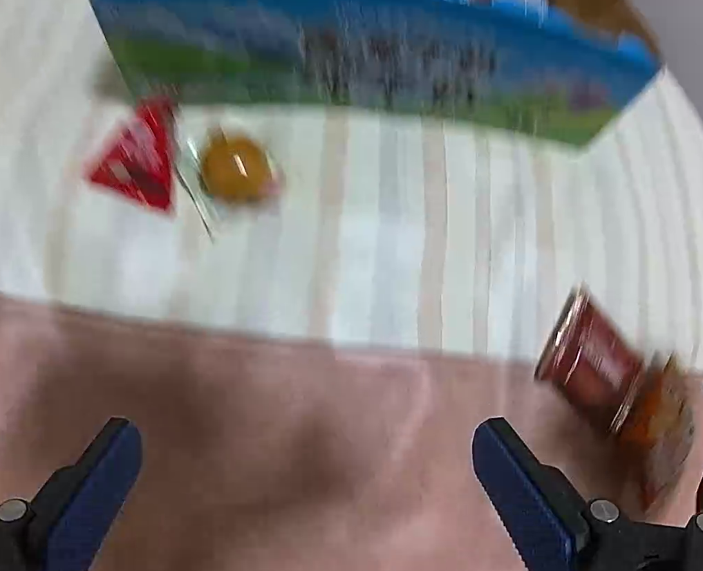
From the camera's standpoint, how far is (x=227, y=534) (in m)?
0.193

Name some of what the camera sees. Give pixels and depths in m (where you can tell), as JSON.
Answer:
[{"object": "red triangular pack", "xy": [137, 158], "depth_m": 0.216}, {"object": "dark red can", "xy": [589, 362], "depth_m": 0.241}, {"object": "white striped cover", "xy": [441, 217], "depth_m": 0.249}, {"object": "cardboard box", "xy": [372, 37], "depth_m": 0.207}, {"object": "pink blanket", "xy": [233, 452], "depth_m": 0.202}, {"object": "orange packet", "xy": [662, 424]}]

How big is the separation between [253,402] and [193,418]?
0.107ft

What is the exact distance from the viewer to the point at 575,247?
0.264 metres

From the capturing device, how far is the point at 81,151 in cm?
20.4

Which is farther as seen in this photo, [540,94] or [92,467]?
[540,94]

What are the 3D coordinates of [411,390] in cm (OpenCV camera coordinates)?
(3.3, 5.7, 22.7)

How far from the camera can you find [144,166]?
0.217 m

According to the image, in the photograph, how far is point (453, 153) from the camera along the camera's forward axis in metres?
0.261

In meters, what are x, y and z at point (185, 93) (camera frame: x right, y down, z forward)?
(-0.101, -0.122, 0.234)

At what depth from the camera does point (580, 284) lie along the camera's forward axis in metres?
0.258

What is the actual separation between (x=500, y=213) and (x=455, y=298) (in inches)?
2.59

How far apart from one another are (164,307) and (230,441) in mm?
77

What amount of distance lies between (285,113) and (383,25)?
84 millimetres

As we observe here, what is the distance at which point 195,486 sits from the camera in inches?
7.62

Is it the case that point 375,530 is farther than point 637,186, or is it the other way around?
point 637,186

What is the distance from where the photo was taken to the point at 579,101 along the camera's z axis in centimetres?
24.3
